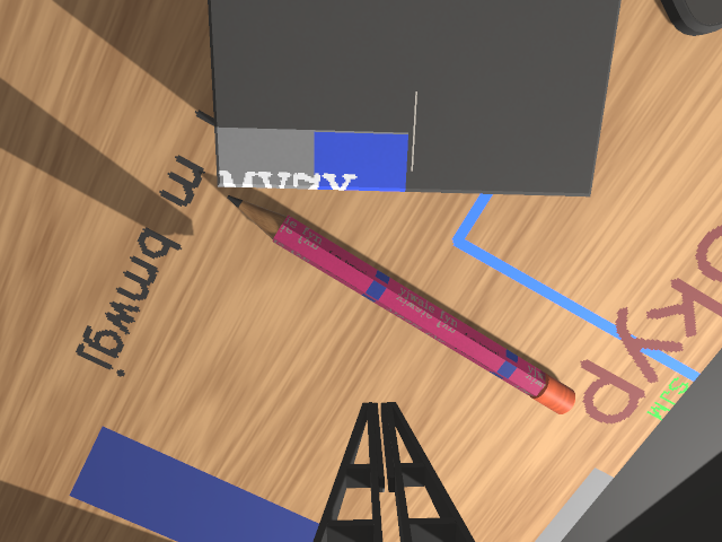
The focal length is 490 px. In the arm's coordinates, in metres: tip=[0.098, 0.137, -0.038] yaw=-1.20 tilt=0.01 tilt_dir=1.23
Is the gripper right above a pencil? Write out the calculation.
Pencil: pixel (408, 306)
Where the gripper would land: (374, 353)
Error right in the picture ≈ 0.012 m
Error up in the picture ≈ 0.022 m
Picture right, in the arm's axes = (cos(yaw), sin(yaw)) = (cos(-1.20), sin(-1.20)) = (0.362, -0.932)
Picture up, in the arm's axes = (-sin(yaw), cos(yaw)) = (0.932, 0.362)
Move = error right × picture right + error up × picture up = 0.012 × (0.362, -0.932) + 0.022 × (0.932, 0.362) = (0.025, -0.003) m
New position = tip + move = (0.098, 0.137) + (0.025, -0.003) = (0.123, 0.134) m
Distance to move = √(0.025² + (-0.003)²) = 0.025 m
Lined up (within 0.02 m)? 0.025 ≥ 0.02, so no
